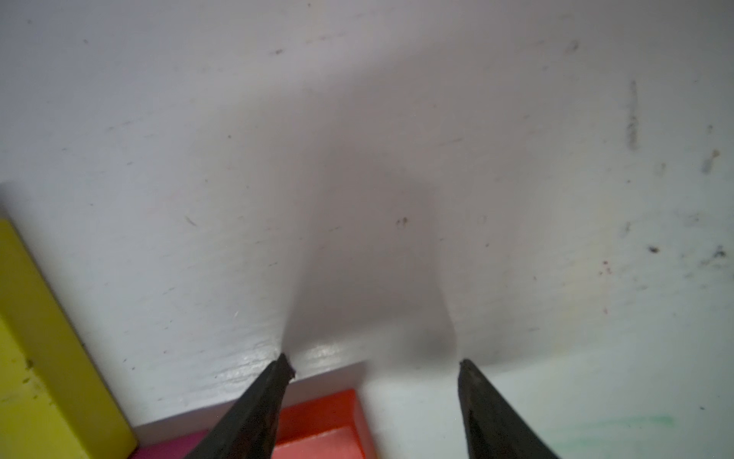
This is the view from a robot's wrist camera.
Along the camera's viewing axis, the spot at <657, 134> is 8.6 cm out.
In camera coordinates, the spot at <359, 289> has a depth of 9.3 cm.
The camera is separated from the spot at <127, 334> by 9.2 cm.
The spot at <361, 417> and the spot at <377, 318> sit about 3.7 cm from each other.
